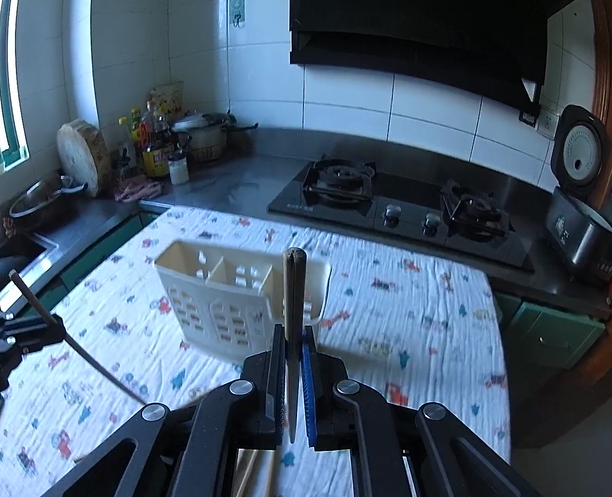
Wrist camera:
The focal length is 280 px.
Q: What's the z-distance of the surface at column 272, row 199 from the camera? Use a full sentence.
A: From the lens, the surface at column 272, row 199 is about 0.773 meters away.
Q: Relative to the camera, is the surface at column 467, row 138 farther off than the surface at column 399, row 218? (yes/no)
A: Yes
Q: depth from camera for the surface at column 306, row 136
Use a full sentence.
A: The z-distance from the camera to the surface at column 306, row 136 is 1.035 meters.
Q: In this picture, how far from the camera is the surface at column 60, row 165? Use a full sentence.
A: From where the picture was taken, the surface at column 60, row 165 is about 0.787 meters away.
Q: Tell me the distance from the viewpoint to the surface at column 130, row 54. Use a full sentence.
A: The camera sees the surface at column 130, row 54 at a depth of 0.767 meters.
